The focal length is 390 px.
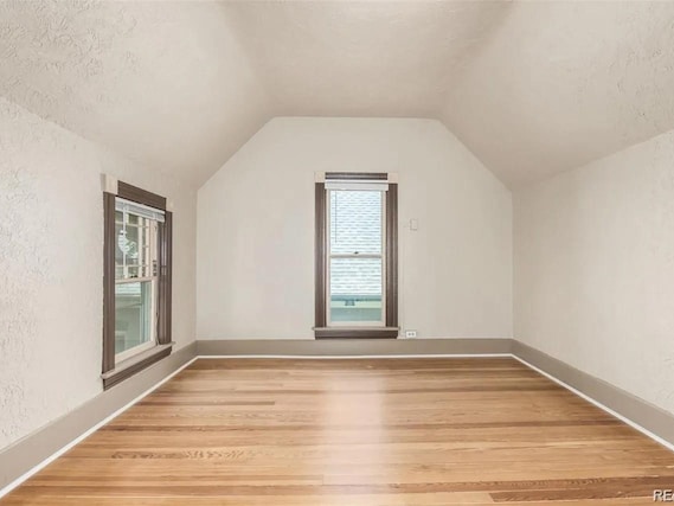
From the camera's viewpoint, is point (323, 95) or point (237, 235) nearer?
point (323, 95)

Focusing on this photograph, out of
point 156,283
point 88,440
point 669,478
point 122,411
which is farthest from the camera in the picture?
point 156,283

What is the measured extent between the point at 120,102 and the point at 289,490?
2460mm

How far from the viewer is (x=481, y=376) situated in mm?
3696

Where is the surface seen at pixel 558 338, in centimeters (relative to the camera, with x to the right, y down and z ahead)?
(211, 81, 360)

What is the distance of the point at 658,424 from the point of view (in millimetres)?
2391

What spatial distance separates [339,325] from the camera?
4549 mm

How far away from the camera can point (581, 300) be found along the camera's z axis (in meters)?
3.27

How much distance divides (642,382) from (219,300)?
3986 millimetres

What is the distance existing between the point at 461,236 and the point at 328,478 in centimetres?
324

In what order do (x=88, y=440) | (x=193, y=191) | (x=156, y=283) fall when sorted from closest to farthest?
(x=88, y=440) → (x=156, y=283) → (x=193, y=191)

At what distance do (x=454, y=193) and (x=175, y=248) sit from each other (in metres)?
3.15

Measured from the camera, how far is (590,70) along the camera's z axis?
7.49 ft

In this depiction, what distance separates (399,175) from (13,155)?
348cm

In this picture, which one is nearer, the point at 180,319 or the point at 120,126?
the point at 120,126

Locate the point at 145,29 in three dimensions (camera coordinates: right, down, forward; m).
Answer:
(-1.03, -1.21, 2.12)

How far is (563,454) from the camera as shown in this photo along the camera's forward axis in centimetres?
221

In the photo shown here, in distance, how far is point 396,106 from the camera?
4.10 metres

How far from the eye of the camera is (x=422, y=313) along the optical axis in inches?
178

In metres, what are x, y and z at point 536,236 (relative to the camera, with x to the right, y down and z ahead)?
(2.11, -0.17, 4.01)

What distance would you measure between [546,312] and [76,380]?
3.98 m

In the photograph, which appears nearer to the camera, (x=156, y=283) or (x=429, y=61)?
(x=429, y=61)

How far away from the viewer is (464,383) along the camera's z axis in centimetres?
349
